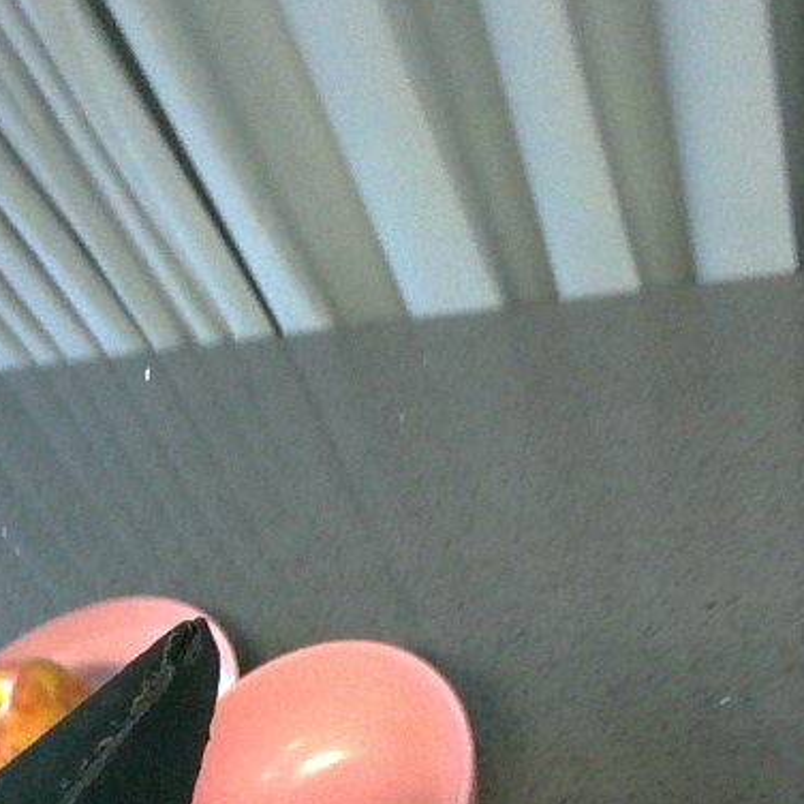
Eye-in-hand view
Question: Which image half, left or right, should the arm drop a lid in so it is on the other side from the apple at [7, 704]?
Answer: right

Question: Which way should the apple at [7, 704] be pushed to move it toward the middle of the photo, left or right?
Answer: right

